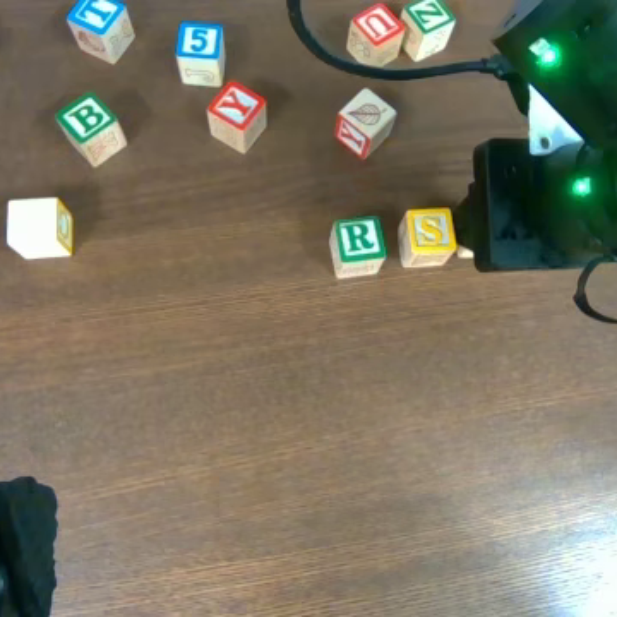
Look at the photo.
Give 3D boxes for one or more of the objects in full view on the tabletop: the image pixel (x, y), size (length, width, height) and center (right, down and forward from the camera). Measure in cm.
- wooden alphabet block: [36, 228]; [3.4, 3.2, 3.1]; [-16.9, -4.7, 36.3] cm
- wooden alphabet block: [357, 245]; [3.4, 3.2, 3.0]; [3.1, -3.9, 37.2] cm
- wooden alphabet block: [86, 122]; [3.2, 3.2, 3.1]; [-14.7, -11.9, 38.4] cm
- wooden alphabet block: [237, 117]; [3.3, 3.3, 3.1]; [-4.9, -13.0, 39.3] cm
- wooden alphabet block: [367, 119]; [3.4, 3.3, 3.1]; [4.0, -12.8, 39.7] cm
- wooden alphabet block: [201, 57]; [3.3, 3.1, 3.1]; [-7.6, -18.2, 40.6] cm

